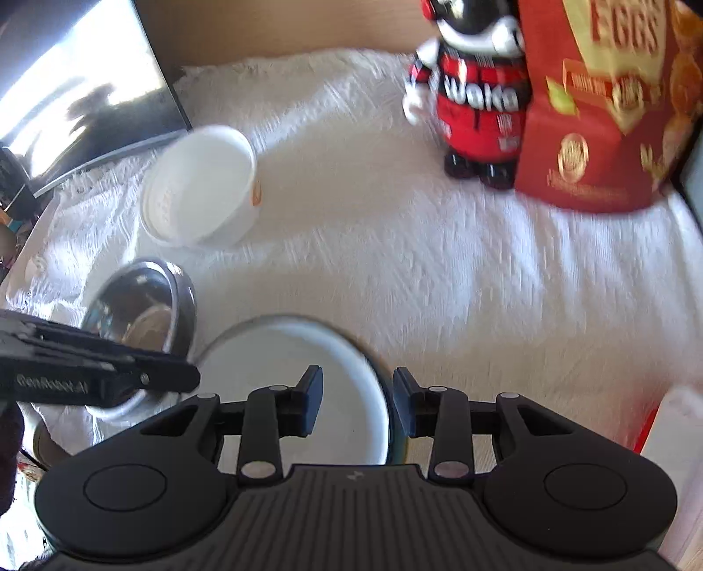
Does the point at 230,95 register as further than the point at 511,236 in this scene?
Yes

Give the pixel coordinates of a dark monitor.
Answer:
[84,97]

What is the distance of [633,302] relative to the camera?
0.227 m

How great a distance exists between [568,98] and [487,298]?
0.190 m

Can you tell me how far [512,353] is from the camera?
24.0 centimetres

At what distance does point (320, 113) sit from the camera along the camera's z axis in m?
0.358

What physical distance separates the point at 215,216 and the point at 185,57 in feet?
1.020

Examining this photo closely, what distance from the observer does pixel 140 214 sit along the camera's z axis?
0.295 m

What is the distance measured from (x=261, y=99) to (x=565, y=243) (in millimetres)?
416

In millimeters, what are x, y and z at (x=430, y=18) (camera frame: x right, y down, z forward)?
(60, -222, 191)

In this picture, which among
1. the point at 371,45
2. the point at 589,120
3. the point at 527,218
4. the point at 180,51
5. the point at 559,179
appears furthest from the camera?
the point at 180,51

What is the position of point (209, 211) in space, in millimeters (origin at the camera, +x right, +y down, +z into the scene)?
(-185, -103, 375)

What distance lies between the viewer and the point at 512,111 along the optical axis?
0.229m

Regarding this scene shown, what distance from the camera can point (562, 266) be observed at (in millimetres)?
263

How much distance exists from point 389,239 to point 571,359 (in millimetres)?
203

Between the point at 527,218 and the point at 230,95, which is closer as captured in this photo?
the point at 527,218

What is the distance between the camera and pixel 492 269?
277mm

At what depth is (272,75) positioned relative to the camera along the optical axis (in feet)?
1.238
